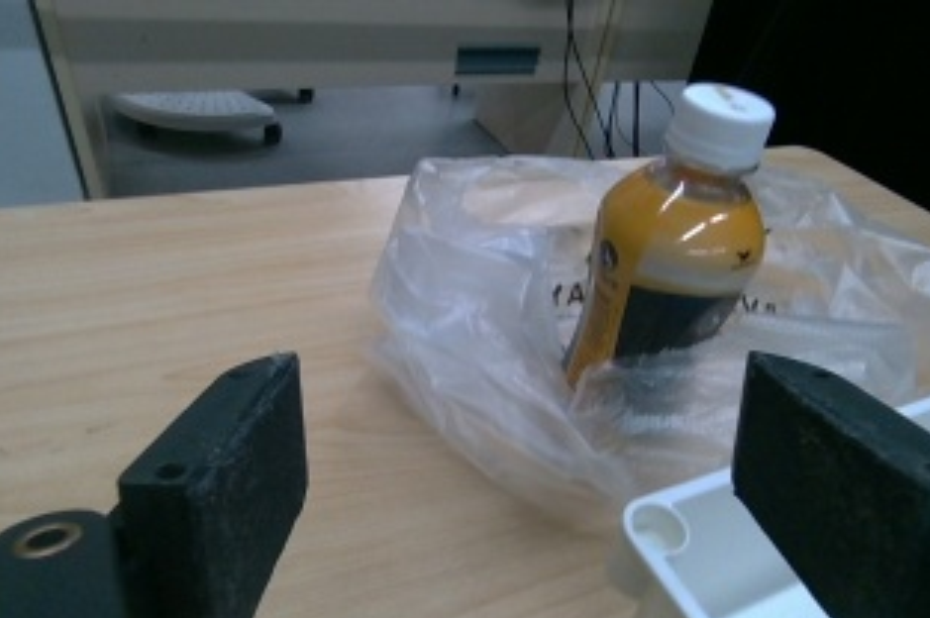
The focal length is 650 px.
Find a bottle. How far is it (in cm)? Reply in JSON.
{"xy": [678, 230], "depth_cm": 20.9}
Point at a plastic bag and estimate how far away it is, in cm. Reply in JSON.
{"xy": [863, 304], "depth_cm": 34.9}
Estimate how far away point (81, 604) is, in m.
0.05
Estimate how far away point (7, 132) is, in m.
1.20
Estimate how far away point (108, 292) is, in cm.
35.3
